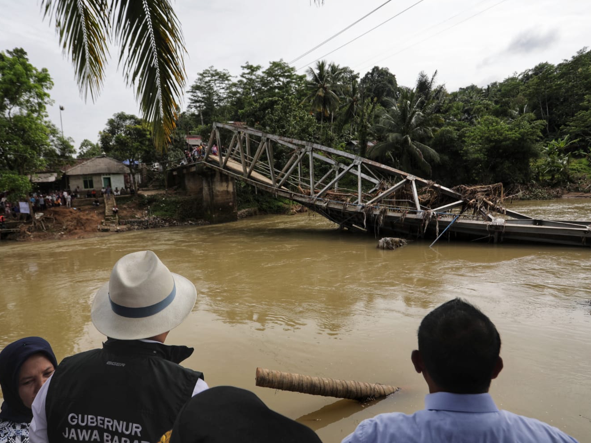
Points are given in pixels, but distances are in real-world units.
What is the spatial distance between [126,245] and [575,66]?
41.6 meters

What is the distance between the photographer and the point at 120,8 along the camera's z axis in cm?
306

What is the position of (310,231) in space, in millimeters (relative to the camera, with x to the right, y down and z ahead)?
(621, 437, 16043)

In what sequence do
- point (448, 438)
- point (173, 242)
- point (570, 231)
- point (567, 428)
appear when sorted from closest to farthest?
1. point (448, 438)
2. point (567, 428)
3. point (570, 231)
4. point (173, 242)

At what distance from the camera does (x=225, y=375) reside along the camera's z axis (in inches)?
155

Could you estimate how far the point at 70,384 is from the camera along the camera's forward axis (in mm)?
1212

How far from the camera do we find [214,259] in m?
11.0

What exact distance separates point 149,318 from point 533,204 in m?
26.9

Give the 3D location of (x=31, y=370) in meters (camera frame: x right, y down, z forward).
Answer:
(-1.39, 0.78, 1.81)

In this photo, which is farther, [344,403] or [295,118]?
[295,118]

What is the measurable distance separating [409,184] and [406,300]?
672 centimetres

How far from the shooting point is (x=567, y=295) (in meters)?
6.26

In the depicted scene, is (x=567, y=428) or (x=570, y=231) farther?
(x=570, y=231)

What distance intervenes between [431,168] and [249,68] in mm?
16906

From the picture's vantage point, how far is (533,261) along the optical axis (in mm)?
8826

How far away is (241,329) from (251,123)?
2269 cm

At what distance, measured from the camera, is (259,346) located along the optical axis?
186 inches

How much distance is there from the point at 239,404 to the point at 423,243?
11.8m

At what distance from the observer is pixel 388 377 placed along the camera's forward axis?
376cm

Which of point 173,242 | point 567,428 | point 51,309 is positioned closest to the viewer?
point 567,428

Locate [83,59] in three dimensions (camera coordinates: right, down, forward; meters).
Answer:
(-2.04, -1.55, 3.37)

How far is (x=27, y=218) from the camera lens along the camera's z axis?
19912 millimetres

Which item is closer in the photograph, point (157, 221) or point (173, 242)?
point (173, 242)
